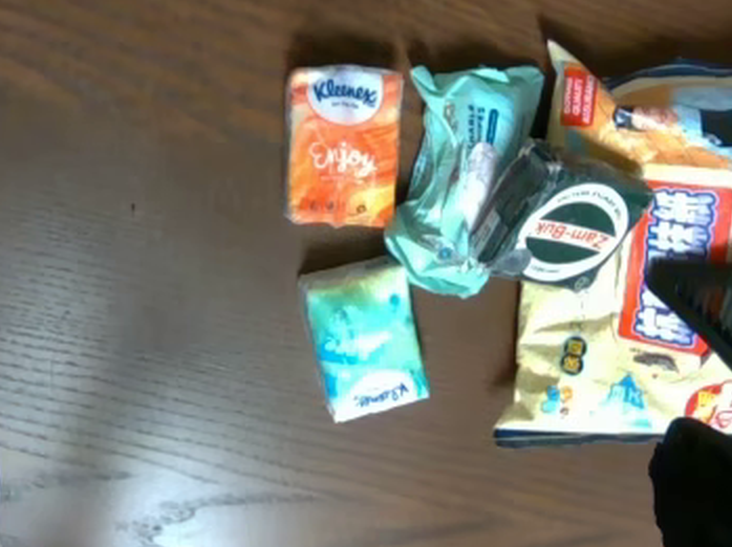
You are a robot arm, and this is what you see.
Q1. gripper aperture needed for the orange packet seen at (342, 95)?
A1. 2.0 in

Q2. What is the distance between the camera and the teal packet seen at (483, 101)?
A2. 12.8 in

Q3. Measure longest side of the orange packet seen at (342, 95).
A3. 2.9 in

